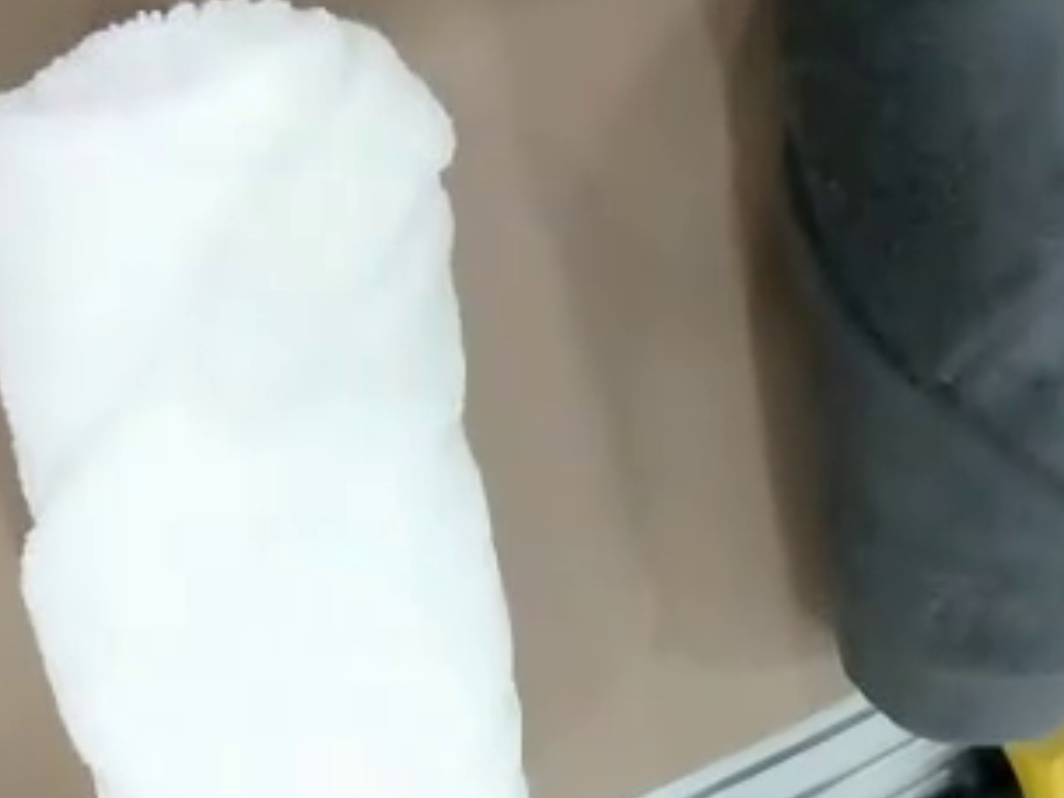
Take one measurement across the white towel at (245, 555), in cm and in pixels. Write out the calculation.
True size ~ 8.1 cm
Edge pixels: (21, 592), (488, 515)
Size in pixels = sqrt((488 - 21)**2 + (592 - 515)**2) = 473 px
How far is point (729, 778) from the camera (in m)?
0.550
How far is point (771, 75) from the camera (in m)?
0.280
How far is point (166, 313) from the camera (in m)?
0.178
